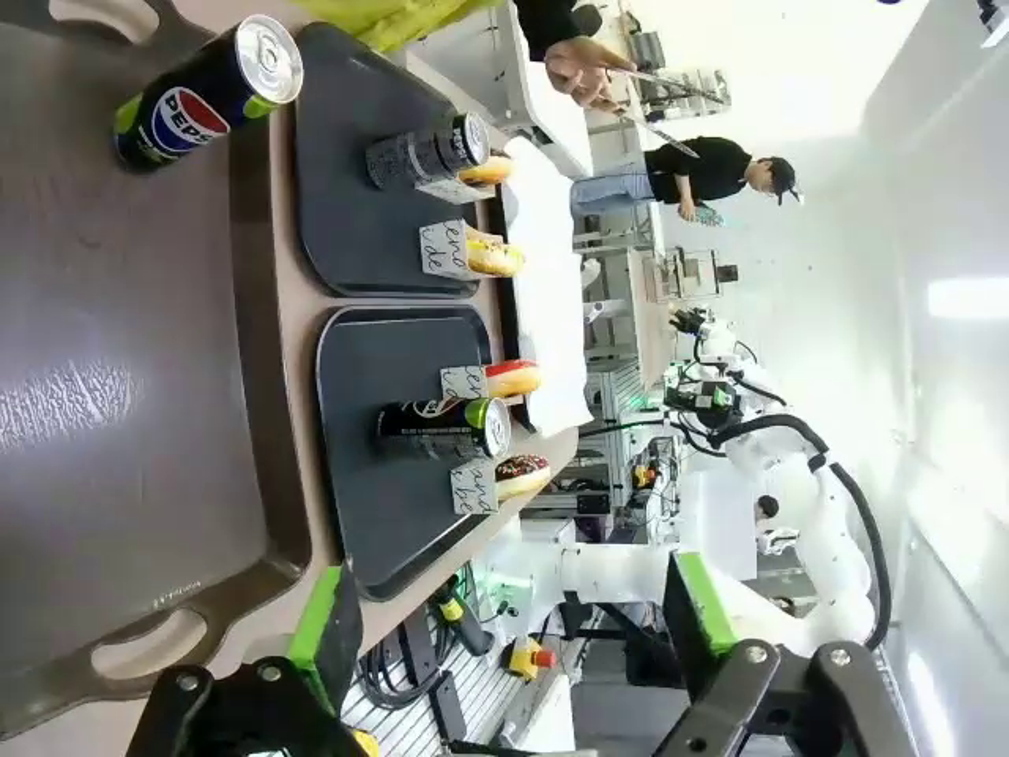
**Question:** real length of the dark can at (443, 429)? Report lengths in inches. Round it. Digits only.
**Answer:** 5

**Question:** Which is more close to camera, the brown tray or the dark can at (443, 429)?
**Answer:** brown tray

